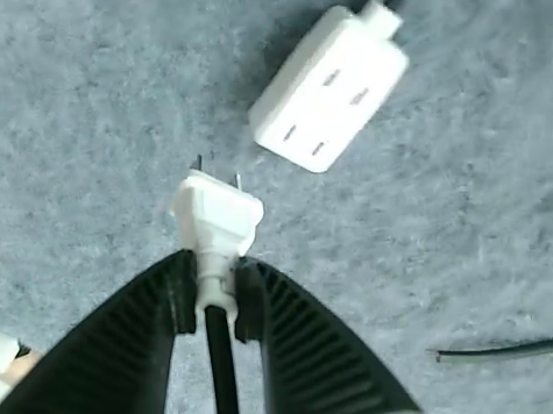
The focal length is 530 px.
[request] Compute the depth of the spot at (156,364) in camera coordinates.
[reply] Approximately 0.098 meters
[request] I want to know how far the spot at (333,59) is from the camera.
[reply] Approximately 0.174 meters
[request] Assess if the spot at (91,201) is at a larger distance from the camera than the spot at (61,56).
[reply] Yes
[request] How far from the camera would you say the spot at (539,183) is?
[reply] Approximately 0.228 meters
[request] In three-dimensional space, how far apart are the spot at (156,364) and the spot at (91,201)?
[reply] Approximately 0.140 meters
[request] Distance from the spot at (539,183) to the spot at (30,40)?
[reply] Approximately 0.211 meters
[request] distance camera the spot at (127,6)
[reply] Approximately 0.184 meters
